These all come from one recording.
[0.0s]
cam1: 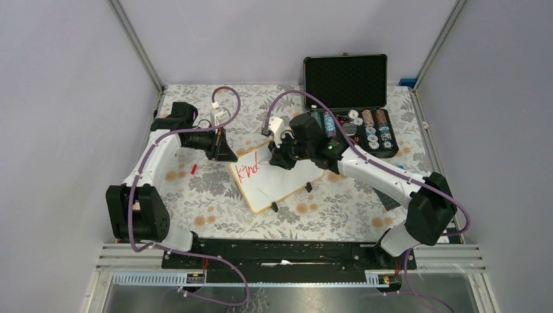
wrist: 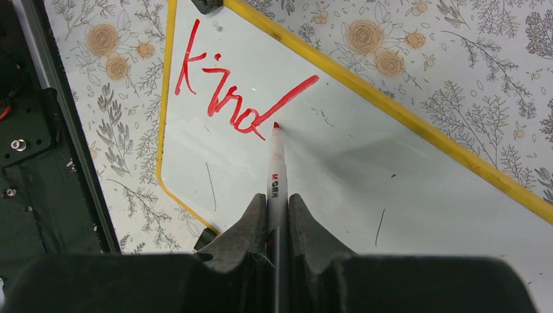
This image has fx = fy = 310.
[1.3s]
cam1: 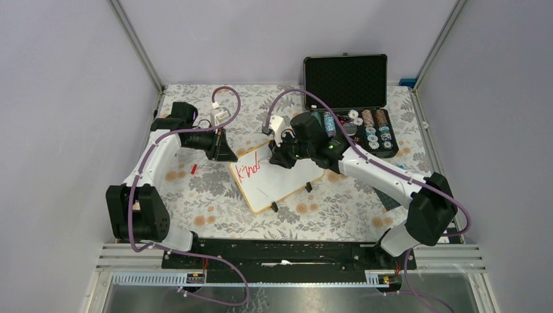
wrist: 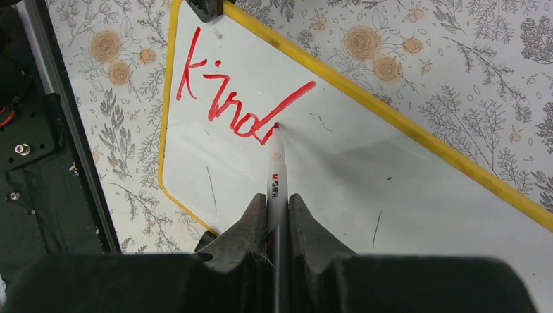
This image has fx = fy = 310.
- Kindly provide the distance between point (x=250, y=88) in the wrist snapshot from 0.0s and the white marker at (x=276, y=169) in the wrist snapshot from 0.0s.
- 6.0 centimetres
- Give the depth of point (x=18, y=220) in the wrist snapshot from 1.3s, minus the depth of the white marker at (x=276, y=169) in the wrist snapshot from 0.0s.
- 19.5 centimetres
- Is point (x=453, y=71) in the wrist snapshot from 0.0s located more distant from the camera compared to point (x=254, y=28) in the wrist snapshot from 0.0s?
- yes
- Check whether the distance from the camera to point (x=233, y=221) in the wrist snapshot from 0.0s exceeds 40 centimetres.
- no
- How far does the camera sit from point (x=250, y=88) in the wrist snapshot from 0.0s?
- 18.6 centimetres
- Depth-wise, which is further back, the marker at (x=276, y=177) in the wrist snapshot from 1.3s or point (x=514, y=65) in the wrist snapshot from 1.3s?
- point (x=514, y=65) in the wrist snapshot from 1.3s
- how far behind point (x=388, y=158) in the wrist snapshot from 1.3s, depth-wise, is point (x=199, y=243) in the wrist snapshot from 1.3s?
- 12.7 centimetres
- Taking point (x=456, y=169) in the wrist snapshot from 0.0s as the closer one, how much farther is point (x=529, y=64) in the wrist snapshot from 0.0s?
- 16.9 centimetres
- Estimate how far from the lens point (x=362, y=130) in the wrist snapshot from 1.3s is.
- 16.5 centimetres
